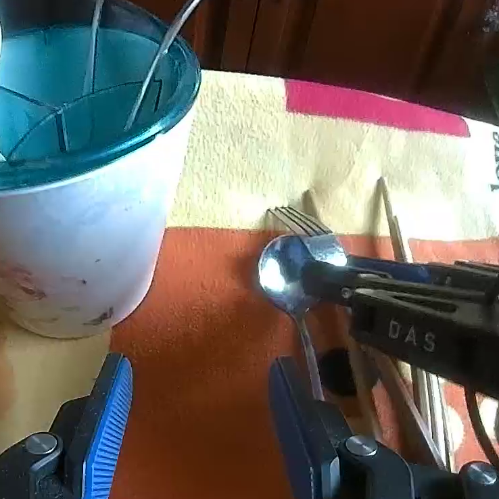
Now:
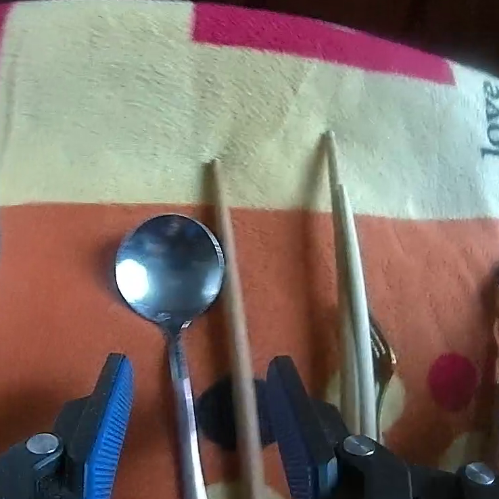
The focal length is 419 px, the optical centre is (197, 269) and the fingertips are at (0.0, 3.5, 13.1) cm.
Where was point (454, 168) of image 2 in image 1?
[472, 201]
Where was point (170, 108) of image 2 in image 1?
[273, 160]
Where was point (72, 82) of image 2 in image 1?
[202, 137]
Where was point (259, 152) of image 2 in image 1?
[335, 193]
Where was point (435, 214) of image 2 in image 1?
[460, 236]
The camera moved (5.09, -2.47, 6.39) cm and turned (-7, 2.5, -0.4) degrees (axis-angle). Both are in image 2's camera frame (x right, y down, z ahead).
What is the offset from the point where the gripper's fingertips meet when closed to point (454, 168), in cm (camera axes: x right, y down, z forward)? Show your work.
Match in image 1: (472, 201)
Lens distortion: too large to triangulate
Depth ≈ 20.8 cm
Right of the camera ≈ 15.2 cm
Down from the camera ≈ -6.0 cm
Offset = (right, down, depth) - fingertips = (15.2, -6.0, 20.8) - (0.0, 3.5, 13.1) = (15.2, -9.5, 7.7) cm
Between the fingers? no
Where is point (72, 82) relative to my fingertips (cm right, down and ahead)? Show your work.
Match in image 1: (202, 137)
Lens distortion: too large to triangulate
Depth ≈ 17.5 cm
Right of the camera ≈ -5.8 cm
Down from the camera ≈ -8.7 cm
Offset = (right, down, depth) - fingertips = (-5.8, -8.7, 17.5) - (0.0, 3.5, 13.1) = (-5.8, -12.2, 4.4) cm
Between the fingers? no
